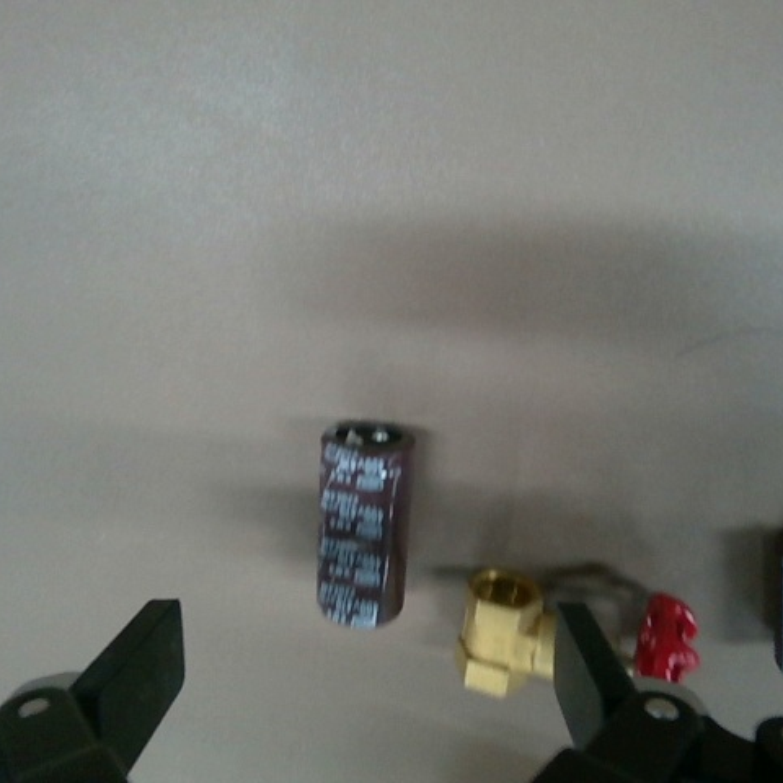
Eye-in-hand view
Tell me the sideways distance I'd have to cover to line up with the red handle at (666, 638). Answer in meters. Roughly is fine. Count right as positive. +0.09
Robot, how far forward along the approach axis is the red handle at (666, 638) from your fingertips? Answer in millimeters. 25
